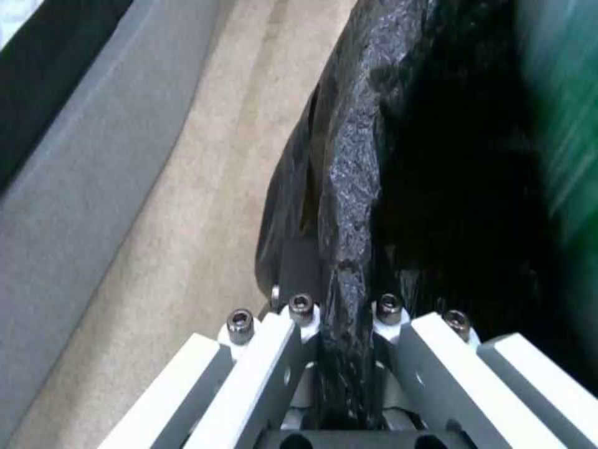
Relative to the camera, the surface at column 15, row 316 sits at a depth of 0.387 meters.
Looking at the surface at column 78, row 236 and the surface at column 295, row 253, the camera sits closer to the surface at column 295, row 253.
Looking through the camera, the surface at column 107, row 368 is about 0.441 meters away.
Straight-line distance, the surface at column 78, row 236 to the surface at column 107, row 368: 0.153 meters.
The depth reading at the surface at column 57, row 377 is 0.445 meters.
